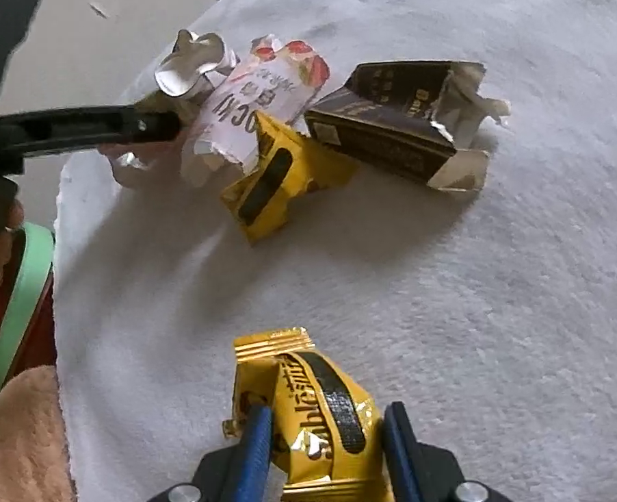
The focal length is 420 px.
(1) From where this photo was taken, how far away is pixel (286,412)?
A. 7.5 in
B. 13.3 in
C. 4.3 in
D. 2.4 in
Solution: C. 4.3 in
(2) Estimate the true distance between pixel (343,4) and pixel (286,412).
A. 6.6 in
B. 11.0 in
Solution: B. 11.0 in
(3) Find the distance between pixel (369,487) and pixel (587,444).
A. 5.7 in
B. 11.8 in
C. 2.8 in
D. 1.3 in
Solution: C. 2.8 in
